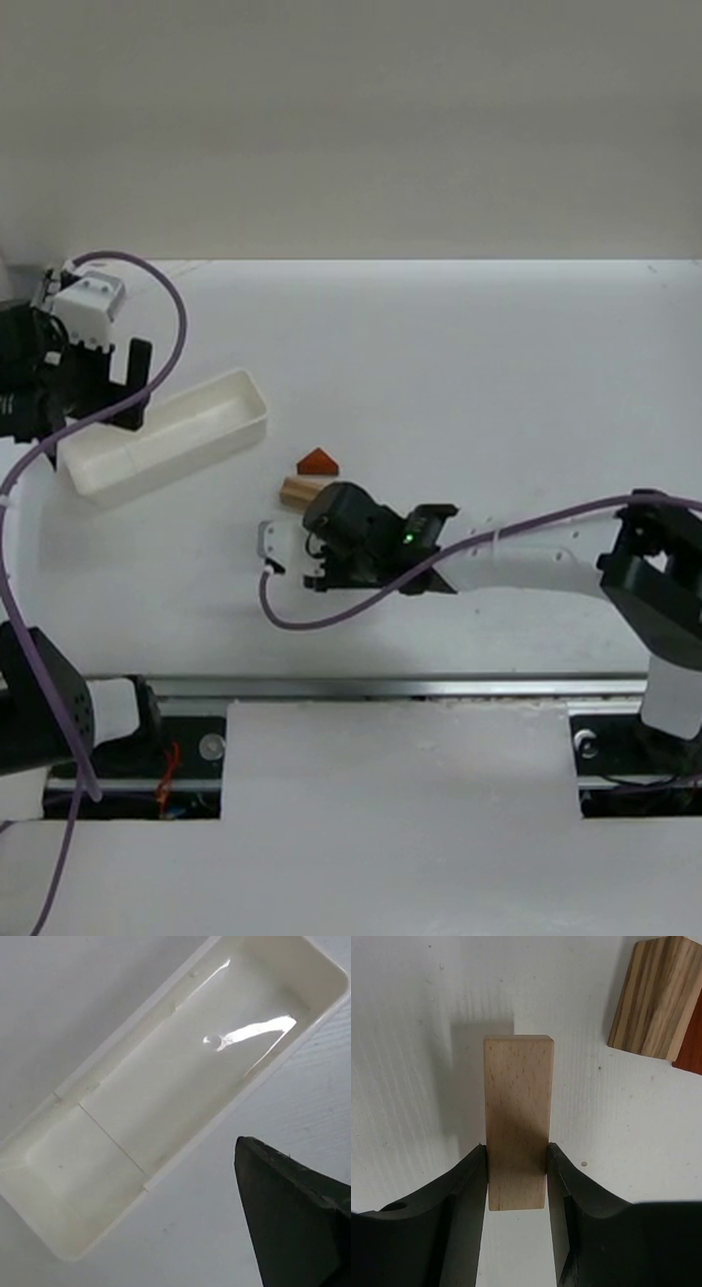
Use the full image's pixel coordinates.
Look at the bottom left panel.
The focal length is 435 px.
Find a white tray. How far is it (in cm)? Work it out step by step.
Location: (298, 939)
Opposite edges: (22, 1218), (307, 939)
Span in pixels = √((307 − 22)² + (1218 − 939)²) = 399 px
Actual span ≈ 27.6 cm
Distance from the camera = focal length × actual span ÷ span in pixels = 435 × 27.6 ÷ 399 = 30.1 cm
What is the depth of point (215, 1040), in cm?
35.2
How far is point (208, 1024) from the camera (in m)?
0.354
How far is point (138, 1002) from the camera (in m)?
0.364
